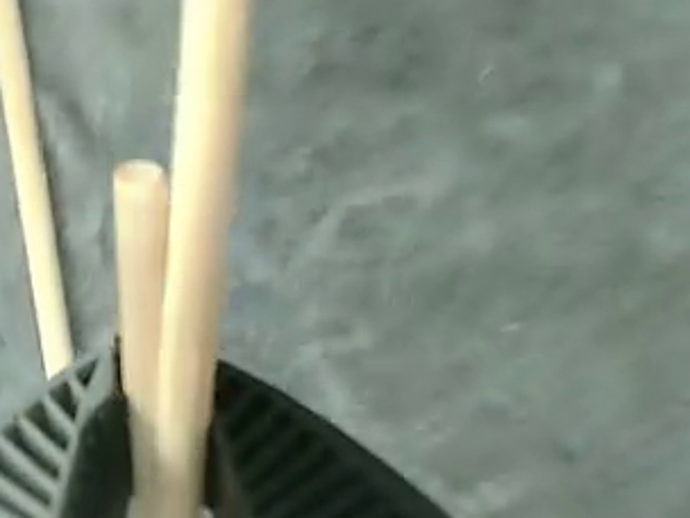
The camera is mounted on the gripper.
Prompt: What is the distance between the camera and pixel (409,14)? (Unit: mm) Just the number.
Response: 197

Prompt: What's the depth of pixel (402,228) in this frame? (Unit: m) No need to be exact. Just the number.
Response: 0.21

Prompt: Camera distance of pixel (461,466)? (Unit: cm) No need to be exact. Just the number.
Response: 22

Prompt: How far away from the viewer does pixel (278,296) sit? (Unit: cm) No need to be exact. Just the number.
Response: 21

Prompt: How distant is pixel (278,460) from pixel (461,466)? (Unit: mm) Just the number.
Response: 112

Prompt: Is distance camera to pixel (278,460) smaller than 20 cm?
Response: Yes

